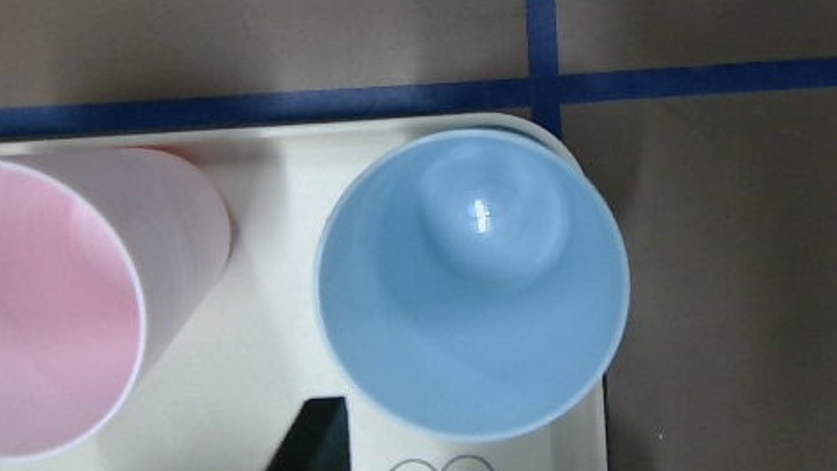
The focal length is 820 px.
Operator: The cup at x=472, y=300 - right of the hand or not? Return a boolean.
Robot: False
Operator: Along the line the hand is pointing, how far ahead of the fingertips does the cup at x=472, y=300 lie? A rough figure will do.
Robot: Roughly 11 cm.
